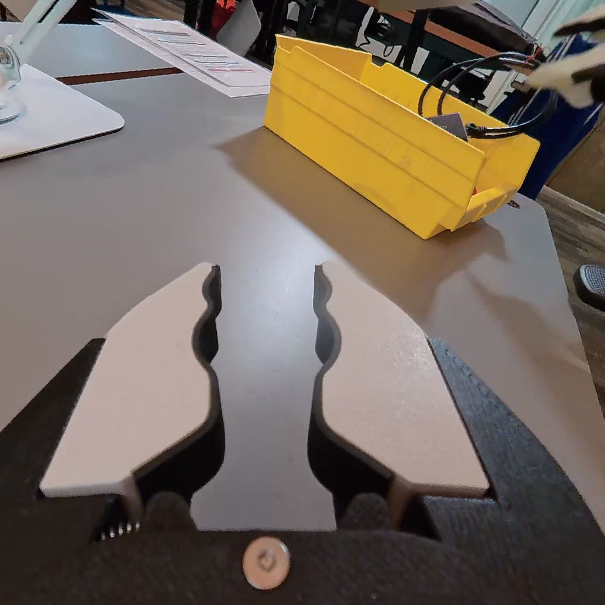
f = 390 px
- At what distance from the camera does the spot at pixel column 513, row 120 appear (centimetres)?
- around 165.3 centimetres
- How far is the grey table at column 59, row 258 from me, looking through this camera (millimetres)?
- around 229 millimetres
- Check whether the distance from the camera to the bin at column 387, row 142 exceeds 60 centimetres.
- no
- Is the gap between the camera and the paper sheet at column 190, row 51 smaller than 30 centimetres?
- no
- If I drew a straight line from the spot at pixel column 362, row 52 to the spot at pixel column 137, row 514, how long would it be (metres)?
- around 0.657 metres
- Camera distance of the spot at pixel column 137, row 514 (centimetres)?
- around 6.4 centimetres
